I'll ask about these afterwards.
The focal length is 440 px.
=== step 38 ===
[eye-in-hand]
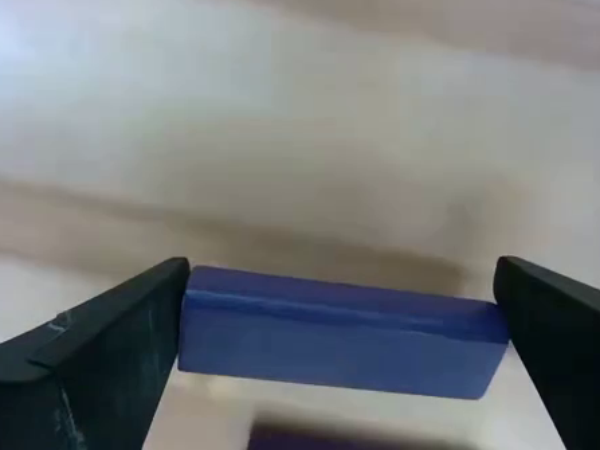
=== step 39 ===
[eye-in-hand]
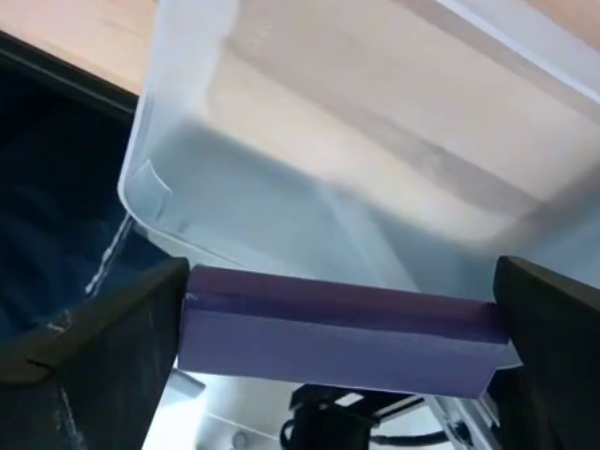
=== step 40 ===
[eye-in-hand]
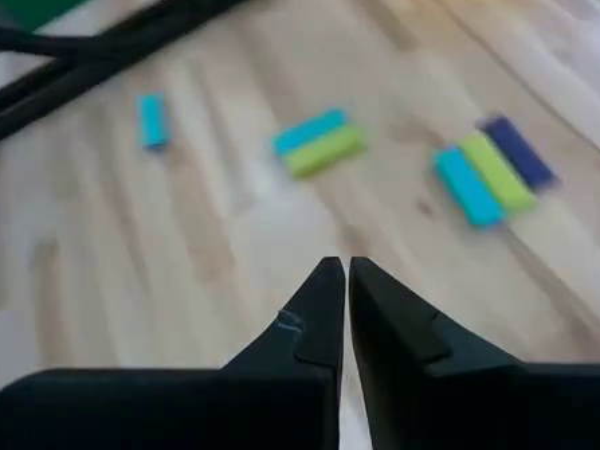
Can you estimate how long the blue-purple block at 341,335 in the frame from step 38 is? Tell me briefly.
It comes to about 0.074 meters.
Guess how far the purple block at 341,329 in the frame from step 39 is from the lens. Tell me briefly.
Its depth is about 0.097 meters.
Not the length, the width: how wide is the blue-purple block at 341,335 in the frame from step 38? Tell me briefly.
Around 0.025 meters across.
